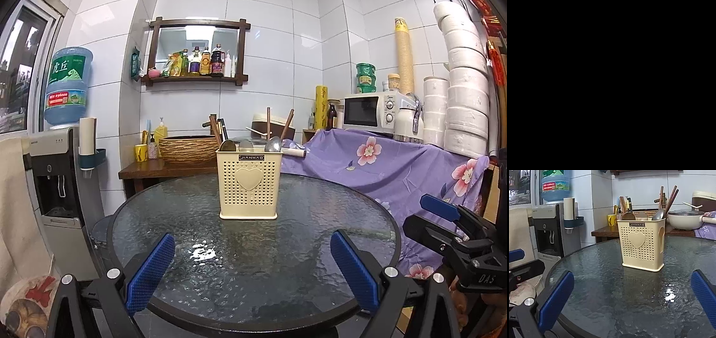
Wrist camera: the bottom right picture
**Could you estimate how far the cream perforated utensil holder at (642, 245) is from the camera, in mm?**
429

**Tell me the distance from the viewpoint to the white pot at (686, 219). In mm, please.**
864

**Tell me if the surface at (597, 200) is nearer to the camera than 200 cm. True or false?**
True.

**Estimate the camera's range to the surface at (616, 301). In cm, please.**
32.3

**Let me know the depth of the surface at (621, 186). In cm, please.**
140.9

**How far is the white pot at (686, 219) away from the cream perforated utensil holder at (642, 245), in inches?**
24.6

